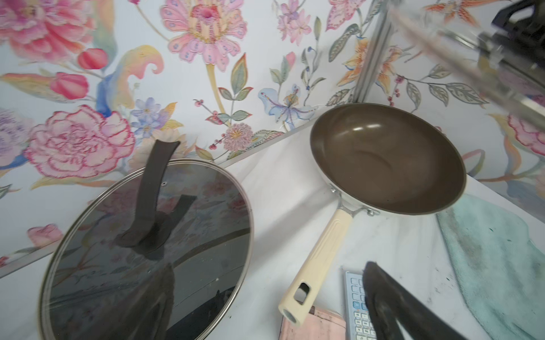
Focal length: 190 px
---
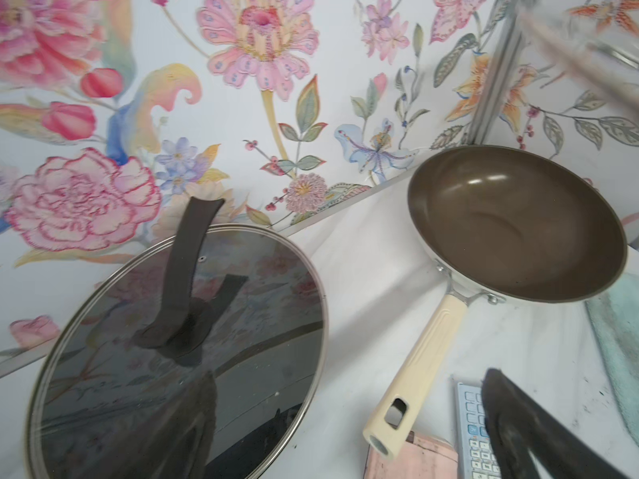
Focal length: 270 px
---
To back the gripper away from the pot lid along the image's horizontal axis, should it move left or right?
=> right
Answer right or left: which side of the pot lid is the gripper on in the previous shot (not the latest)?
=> right
